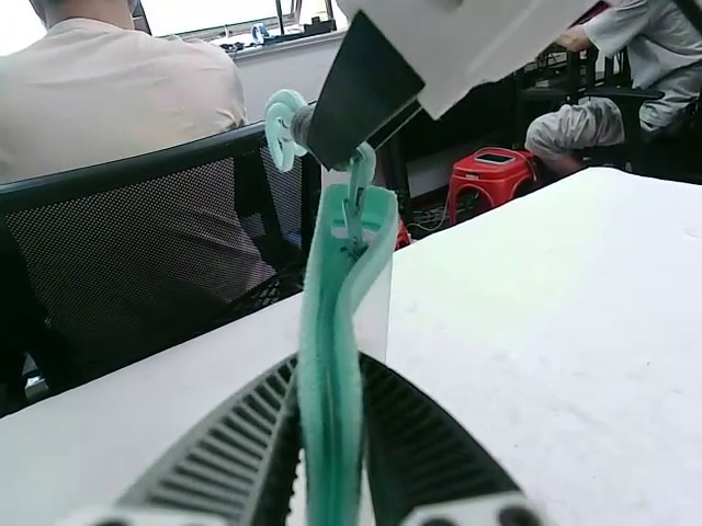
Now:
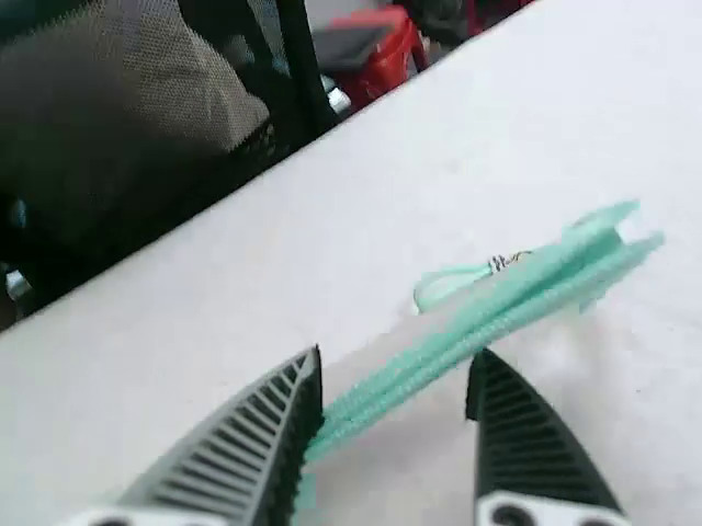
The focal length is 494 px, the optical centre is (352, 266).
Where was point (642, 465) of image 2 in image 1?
[528, 475]
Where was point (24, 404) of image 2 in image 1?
[61, 427]
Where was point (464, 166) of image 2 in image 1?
[436, 291]
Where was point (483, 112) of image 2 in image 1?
[454, 260]
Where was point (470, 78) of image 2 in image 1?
[448, 239]
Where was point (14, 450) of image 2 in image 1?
[47, 458]
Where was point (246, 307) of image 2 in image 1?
[260, 369]
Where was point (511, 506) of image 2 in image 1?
on the gripper
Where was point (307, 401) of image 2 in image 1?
on the gripper
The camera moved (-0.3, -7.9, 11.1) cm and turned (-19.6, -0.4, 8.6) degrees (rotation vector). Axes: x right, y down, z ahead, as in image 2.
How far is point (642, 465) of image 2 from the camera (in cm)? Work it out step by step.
Same point in image 1: (528, 475)
Lens distortion: small
Corrected for the turn = (528, 475) rotated by (19.6, 0.4, -8.6) degrees = (535, 269)
Parallax in y = 269 - 465 = -196 px
Pixels from centre = 269 - 266 = 3 px
Depth = (focal length * move down - pixels from centre * move ahead) / parallax = (494 * (-7.9) - 3 * 11.1) / (-196) = (-3902.6 - 33.3) / (-196) = -3935.9 / (-196) = 20.1 cm
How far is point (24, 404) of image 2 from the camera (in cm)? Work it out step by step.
Same point in image 1: (61, 427)
Lens distortion: small
Corrected for the turn = (61, 427) rotated by (19.6, 0.4, -8.6) degrees = (97, 291)
Parallax in y = 291 - 404 = -113 px
Pixels from centre = 291 - 266 = 25 px
Depth = (focal length * move down - pixels from centre * move ahead) / parallax = (494 * (-7.9) - 25 * 11.1) / (-113) = (-3902.6 - 277.5) / (-113) = -4180.1 / (-113) = 37.0 cm
